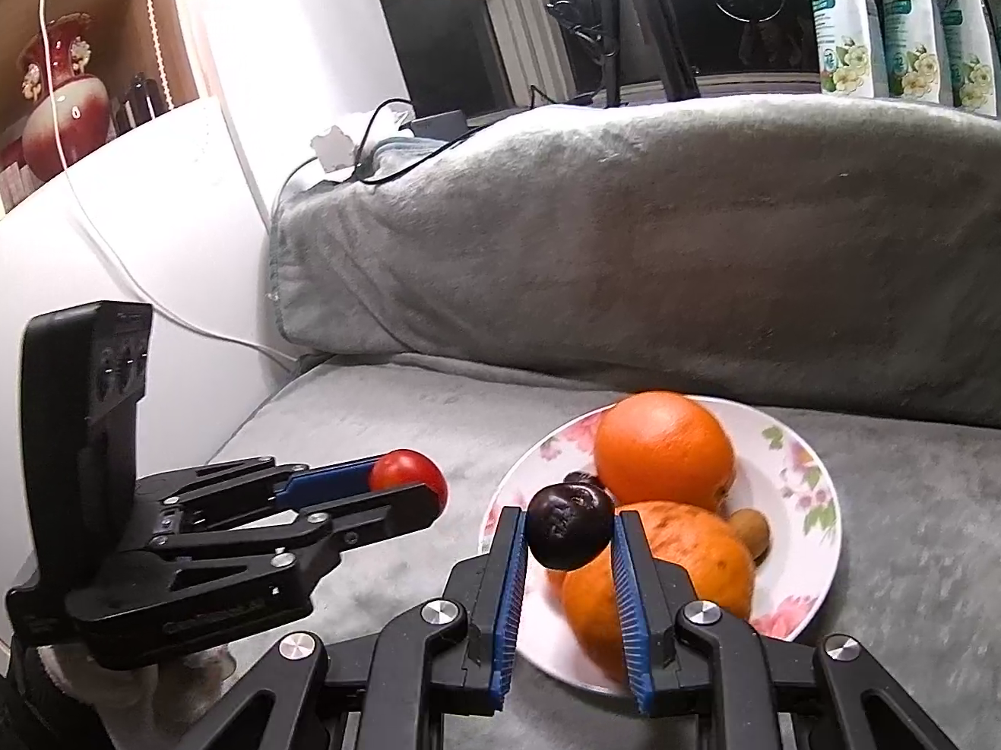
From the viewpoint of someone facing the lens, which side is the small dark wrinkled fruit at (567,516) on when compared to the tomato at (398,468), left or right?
left

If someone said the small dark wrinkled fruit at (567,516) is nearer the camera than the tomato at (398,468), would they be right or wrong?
right

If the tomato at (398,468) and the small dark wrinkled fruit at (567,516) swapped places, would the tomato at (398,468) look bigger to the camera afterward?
yes

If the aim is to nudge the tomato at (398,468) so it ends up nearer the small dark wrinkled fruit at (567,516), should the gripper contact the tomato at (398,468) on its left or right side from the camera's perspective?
left

